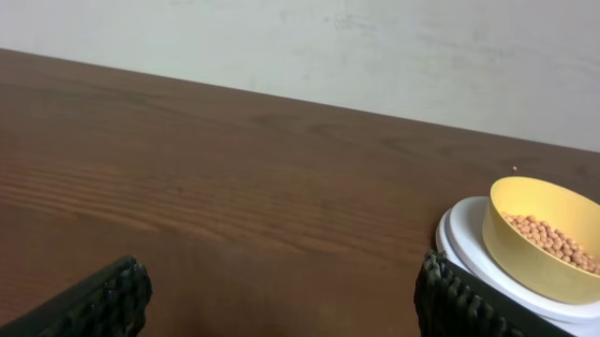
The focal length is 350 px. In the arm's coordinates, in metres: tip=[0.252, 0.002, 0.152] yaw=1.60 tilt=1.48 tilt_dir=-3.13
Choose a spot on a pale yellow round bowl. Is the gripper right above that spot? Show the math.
Pale yellow round bowl: at (523, 195)
Spot straight below the gripper: below the image
Gap right in the image ≈ 0.253 m
Gap up in the image ≈ 0.207 m
Image right, in the arm's axes = (cos(yaw), sin(yaw)) = (cos(1.60), sin(1.60)) = (-0.029, 1.000)
Image up, in the arm's axes = (-sin(yaw), cos(yaw)) = (-1.000, -0.029)
Move = gap right · image right + gap up · image up = 0.253 · (-0.029, 1.000) + 0.207 · (-1.000, -0.029) = (-0.214, 0.247) m
Goal = tip + move = (0.252, 0.002) + (-0.214, 0.247) = (0.038, 0.249) m
Distance to move = √((-0.214)² + 0.247²) = 0.327 m
Lined up (within 0.02 m)? 0.327 ≥ 0.02, so no
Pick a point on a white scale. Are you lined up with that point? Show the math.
White scale: at (595, 321)
Spot straight below the gripper: below the image
Gap right in the image ≈ 0.273 m
Gap up in the image ≈ 0.103 m
Image right, in the arm's axes = (cos(yaw), sin(yaw)) = (cos(1.60), sin(1.60)) = (-0.029, 1.000)
Image up, in the arm's axes = (-sin(yaw), cos(yaw)) = (-1.000, -0.029)
Move = gap right · image right + gap up · image up = 0.273 · (-0.029, 1.000) + 0.103 · (-1.000, -0.029) = (-0.111, 0.270) m
Goal = tip + move = (0.252, 0.002) + (-0.111, 0.270) = (0.141, 0.272) m
Distance to move = √((-0.111)² + 0.270²) = 0.292 m
Lined up (within 0.02 m)? 0.292 ≥ 0.02, so no
